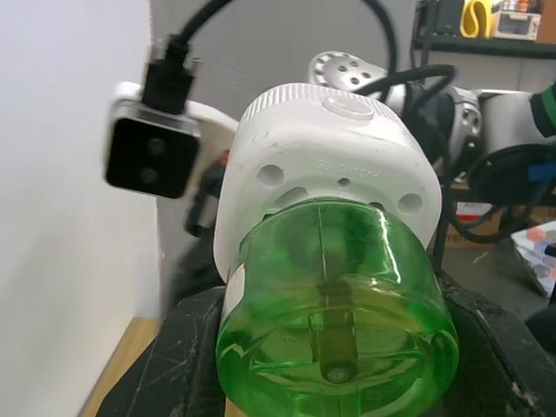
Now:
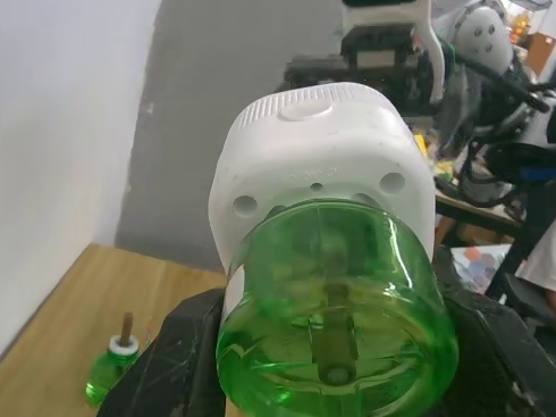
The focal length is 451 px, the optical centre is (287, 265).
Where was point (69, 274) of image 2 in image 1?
[118, 352]
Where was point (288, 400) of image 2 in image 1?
moved
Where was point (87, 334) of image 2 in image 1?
hidden
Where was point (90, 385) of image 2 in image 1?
out of view
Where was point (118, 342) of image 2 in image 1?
out of view
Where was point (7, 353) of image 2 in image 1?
out of view
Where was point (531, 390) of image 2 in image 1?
on the gripper
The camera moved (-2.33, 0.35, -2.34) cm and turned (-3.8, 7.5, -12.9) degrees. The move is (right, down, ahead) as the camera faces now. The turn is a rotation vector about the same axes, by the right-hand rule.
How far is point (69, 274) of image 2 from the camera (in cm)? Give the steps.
In image 1: (118, 352)
Lens distortion: small
Corrected for the turn = (118, 352) rotated by (3.8, -7.5, 12.9) degrees = (36, 277)
Shift in x = 36 - 69 = -33 px
Pixels from centre = 36 - 287 = -251 px
Depth = (focal length * move right - pixels from centre * move ahead) / shift = (451 * (-2.33) - (-251) * (-2.34)) / (-33) = (-1050.83 - 587.34) / (-33) = -1638.17 / (-33) = 49.6 cm
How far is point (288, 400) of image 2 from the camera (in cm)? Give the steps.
In image 1: it moved, so can't triangulate
Depth: about 8.1 cm
